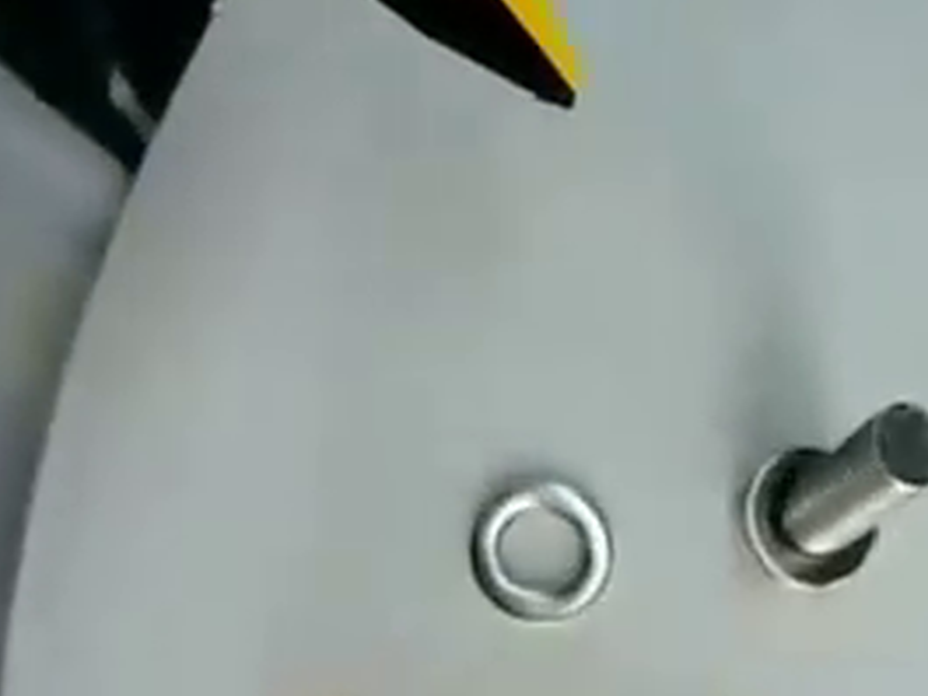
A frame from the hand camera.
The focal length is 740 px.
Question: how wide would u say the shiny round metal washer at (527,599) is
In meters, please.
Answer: I'd say 0.035m.

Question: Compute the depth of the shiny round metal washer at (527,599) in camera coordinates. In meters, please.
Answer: It's 0.181m away.

